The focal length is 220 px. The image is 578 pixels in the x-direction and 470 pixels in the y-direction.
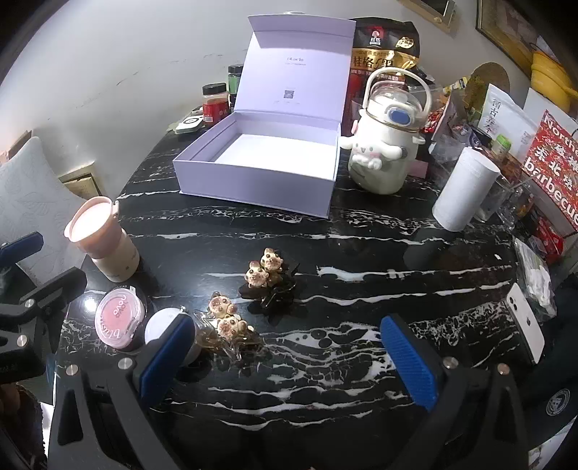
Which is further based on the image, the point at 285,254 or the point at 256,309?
the point at 285,254

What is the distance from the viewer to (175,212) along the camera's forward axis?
0.283 m

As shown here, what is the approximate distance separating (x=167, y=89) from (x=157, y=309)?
651 millimetres

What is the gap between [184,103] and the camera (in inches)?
20.34

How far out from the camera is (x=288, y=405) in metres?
0.153

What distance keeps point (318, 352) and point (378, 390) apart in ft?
0.226

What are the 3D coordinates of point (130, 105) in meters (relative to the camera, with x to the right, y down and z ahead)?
(-0.509, -0.471, 0.472)

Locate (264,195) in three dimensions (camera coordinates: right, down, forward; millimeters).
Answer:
(-29, -71, 280)

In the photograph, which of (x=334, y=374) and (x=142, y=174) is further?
(x=142, y=174)

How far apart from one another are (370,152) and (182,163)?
0.825ft

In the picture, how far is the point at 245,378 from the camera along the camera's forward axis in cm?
16.6

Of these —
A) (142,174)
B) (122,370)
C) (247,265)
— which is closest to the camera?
(122,370)

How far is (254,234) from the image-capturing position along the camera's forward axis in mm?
264

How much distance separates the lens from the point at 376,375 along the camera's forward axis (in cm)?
16.9

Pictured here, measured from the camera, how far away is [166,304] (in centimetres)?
20.1

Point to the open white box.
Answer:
(260, 166)

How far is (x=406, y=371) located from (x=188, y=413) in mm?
175

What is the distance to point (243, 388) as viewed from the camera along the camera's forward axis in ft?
0.524
